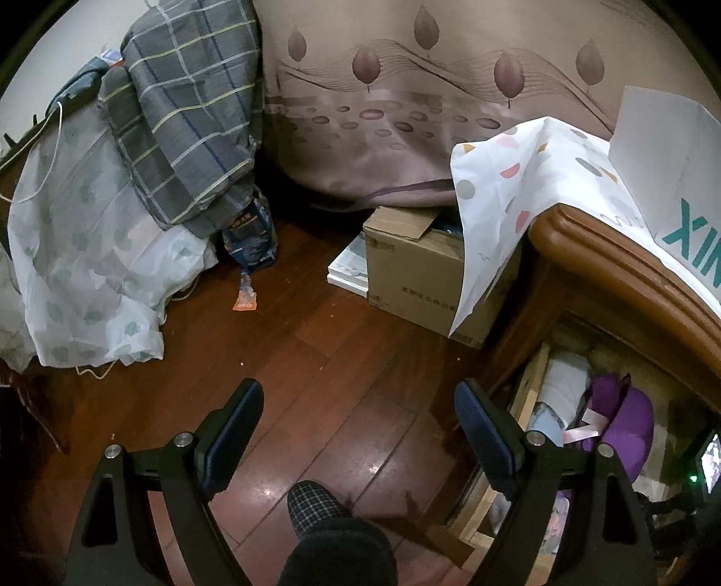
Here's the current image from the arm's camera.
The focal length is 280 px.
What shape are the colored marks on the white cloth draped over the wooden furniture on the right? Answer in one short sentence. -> The marks are round dots and half circles.
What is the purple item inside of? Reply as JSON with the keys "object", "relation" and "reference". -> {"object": "purple item", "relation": "in", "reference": "open drawer"}
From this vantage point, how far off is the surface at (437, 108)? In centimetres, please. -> 41.8
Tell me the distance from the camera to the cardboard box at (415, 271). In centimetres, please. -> 54.5
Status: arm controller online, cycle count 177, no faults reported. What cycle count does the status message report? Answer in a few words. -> 177 cycles
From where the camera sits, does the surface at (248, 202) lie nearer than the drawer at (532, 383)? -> no
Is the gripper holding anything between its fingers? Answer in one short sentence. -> No, the gripper isn't holding anything.
